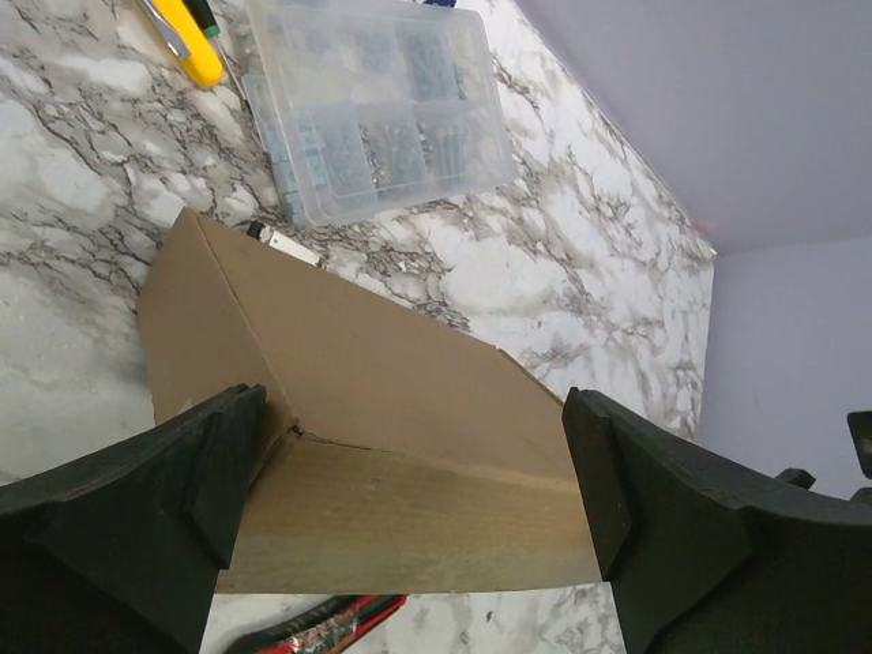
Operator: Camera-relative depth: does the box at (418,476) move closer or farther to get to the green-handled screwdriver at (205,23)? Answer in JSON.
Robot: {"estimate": "farther"}
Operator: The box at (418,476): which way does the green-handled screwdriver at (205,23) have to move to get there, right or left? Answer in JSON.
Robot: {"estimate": "right"}
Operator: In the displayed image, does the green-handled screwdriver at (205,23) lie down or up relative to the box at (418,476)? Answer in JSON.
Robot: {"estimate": "up"}
